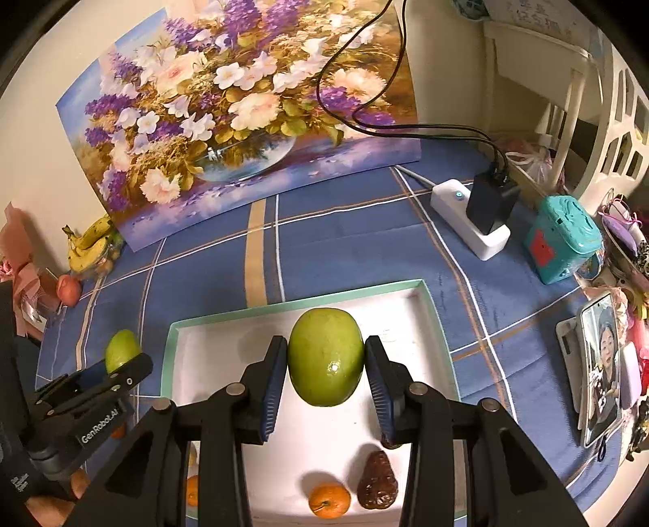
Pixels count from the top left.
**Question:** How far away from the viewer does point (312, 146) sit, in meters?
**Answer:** about 0.341 m

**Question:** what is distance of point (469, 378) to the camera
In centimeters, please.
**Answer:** about 19.4 cm

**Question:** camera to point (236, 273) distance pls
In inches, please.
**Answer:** about 12.3 in

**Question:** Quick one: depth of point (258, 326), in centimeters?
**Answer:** about 26.7 cm

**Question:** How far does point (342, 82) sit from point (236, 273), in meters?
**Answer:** about 0.309 m

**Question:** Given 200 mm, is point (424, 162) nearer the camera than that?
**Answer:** no

